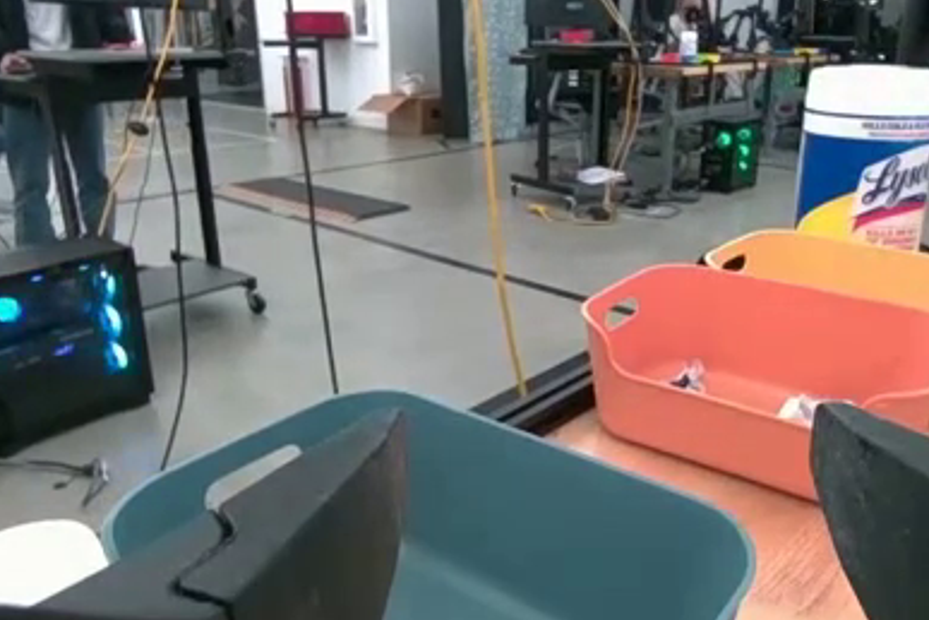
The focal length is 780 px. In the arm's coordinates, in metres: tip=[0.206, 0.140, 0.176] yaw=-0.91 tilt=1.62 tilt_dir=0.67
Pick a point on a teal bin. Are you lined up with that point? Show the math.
Teal bin: pixel (476, 575)
Spot straight below the gripper: below the image
Error right in the image ≈ -0.033 m
Error up in the image ≈ 0.193 m
Image right, in the arm's axes = (cos(yaw), sin(yaw)) = (cos(-0.91), sin(-0.91)) = (0.614, -0.790)
Image up, in the arm's axes = (-sin(yaw), cos(yaw)) = (0.790, 0.614)
Move = error right × image right + error up × image up = -0.033 × (0.614, -0.790) + 0.193 × (0.790, 0.614) = (0.132, 0.145) m
Goal = tip + move = (0.206, 0.140) + (0.132, 0.145) = (0.338, 0.285) m
Length of the move = √(0.132² + 0.145²) = 0.196 m
Lined up (within 0.02 m)? 0.196 ≥ 0.02, so no
